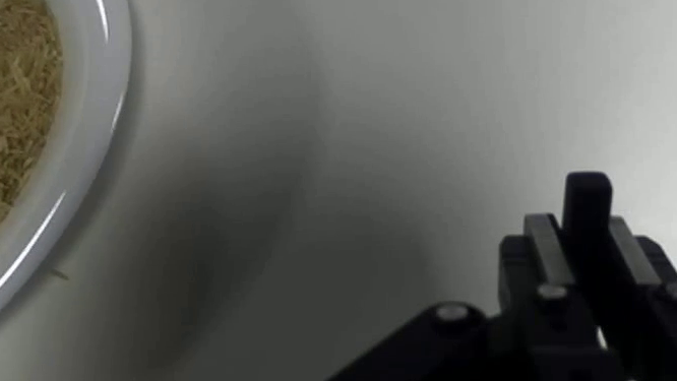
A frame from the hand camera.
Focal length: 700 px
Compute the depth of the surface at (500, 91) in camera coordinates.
27.8 cm.
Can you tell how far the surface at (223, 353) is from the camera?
28.5 cm.
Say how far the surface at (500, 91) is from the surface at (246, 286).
12.9 cm.
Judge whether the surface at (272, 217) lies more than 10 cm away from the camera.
Yes.
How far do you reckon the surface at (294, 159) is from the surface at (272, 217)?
2.5 cm.
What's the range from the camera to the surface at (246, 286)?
28.6 cm.
